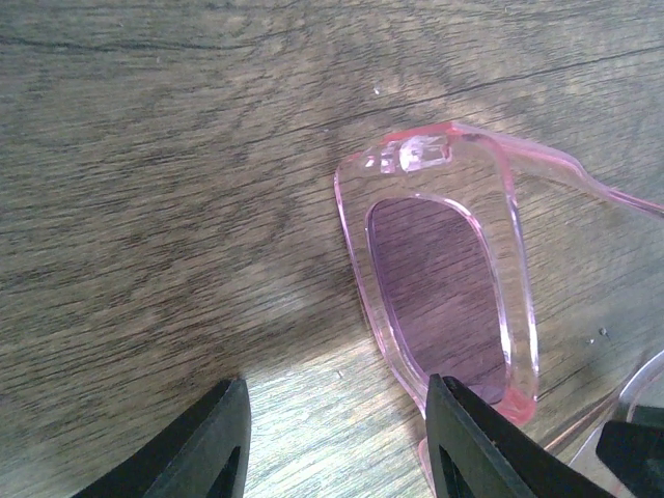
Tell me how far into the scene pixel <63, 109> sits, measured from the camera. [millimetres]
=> 73 millimetres
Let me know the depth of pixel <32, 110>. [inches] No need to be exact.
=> 3 inches
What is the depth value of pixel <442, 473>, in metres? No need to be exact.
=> 0.08 metres
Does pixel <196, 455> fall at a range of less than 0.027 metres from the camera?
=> no
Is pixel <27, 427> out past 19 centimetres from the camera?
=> no
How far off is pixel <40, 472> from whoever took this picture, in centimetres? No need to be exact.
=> 8 centimetres
